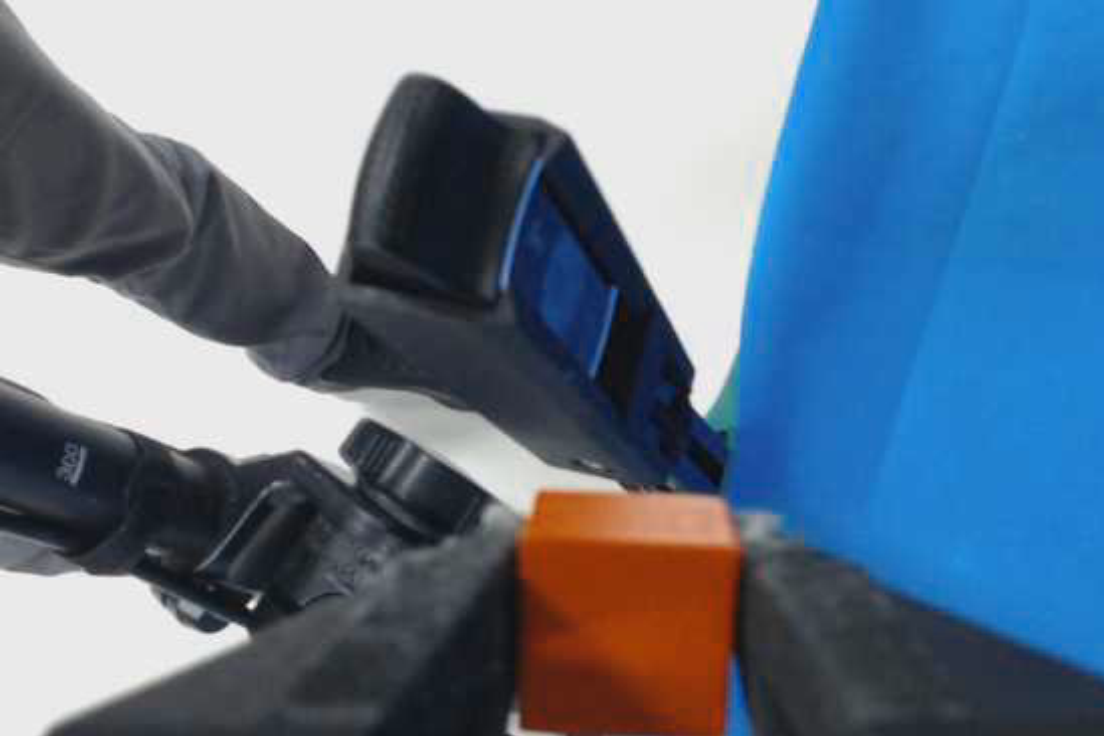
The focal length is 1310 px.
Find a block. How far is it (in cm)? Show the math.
Location: (628, 578)
Opposite edges: (624, 734), (632, 495)
Size in pixels = √((632 − 624)² + (734 − 495)²) = 239 px
Physical size ≈ 2.8 cm
Distance = focal length × physical size / size in pixels = 1310 × 2.8 / 239 = 15.3 cm
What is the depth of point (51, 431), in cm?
27.3
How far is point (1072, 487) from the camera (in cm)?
39.1
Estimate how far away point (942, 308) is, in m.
0.414
